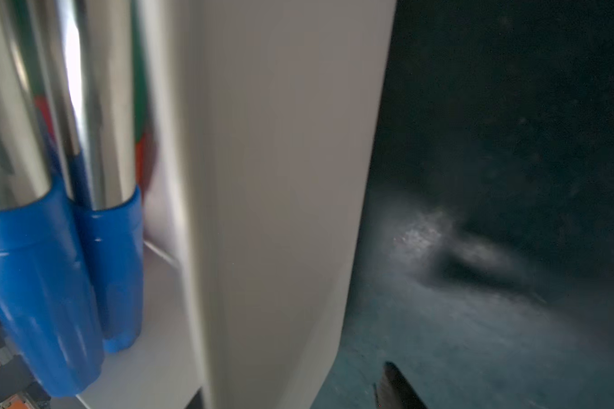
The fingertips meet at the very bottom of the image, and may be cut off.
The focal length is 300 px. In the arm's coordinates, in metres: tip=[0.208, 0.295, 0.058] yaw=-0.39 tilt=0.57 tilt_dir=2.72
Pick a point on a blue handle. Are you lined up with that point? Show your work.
Blue handle: pixel (23, 248)
Going straight down, the gripper lands at: (358, 294)
Gap right in the image ≈ -0.071 m
Gap up in the image ≈ 0.040 m
Image right, in the arm's axes = (cos(yaw), sin(yaw)) = (cos(-0.39), sin(-0.39)) = (0.925, -0.380)
Image up, in the arm's axes = (-sin(yaw), cos(yaw)) = (0.380, 0.925)
Move = gap right × image right + gap up × image up = -0.071 × (0.925, -0.380) + 0.040 × (0.380, 0.925) = (-0.050, 0.064) m
Target = tip + move = (0.208, 0.295) + (-0.050, 0.064) = (0.158, 0.359) m
Length of the move = √((-0.050)² + 0.064²) = 0.081 m
Lined up (within 0.02 m)? 0.081 ≥ 0.02, so no
